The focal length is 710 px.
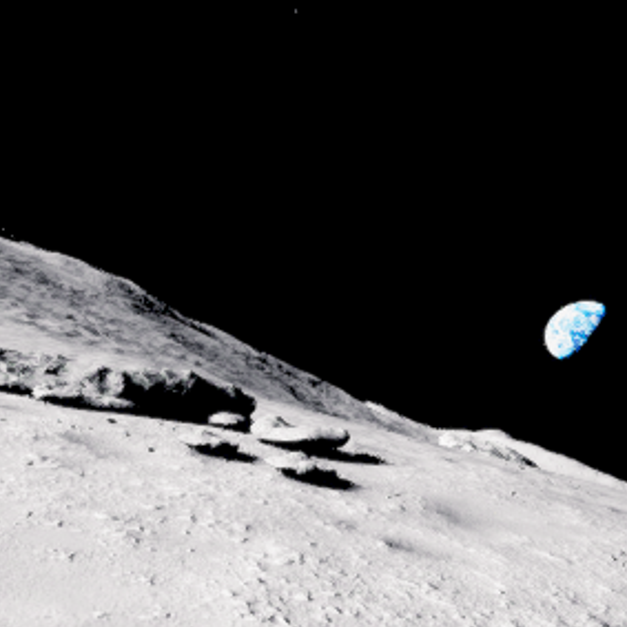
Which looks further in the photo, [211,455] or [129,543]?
[211,455]

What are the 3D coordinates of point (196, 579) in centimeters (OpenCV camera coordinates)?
(-48, 110, 274)

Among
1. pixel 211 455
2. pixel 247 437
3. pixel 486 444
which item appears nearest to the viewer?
pixel 211 455

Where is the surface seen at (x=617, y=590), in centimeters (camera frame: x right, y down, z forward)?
(164, 151, 372)

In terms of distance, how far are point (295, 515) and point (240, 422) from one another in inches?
147

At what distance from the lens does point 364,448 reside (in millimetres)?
8384

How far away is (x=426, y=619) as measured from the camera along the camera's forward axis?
2712mm

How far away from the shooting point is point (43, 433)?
5318 millimetres

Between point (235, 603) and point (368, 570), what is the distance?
881 mm

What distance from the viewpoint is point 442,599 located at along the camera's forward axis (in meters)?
2.98

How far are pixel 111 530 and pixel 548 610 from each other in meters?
2.06

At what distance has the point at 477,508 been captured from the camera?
5.56 m

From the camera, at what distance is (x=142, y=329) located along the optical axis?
6824 cm

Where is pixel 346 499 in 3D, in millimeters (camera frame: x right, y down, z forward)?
(235, 1339, 4898)

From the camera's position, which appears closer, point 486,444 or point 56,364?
point 56,364

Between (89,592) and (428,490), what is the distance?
4.06 metres

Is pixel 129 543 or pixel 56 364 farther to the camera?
pixel 56 364

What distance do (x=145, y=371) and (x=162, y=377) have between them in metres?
0.21

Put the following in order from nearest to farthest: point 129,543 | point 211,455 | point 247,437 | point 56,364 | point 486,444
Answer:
point 129,543 < point 211,455 < point 247,437 < point 56,364 < point 486,444

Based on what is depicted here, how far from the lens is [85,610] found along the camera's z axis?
2.27 metres

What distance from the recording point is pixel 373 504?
4915mm

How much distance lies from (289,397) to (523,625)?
232ft

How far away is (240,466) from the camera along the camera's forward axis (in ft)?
18.0
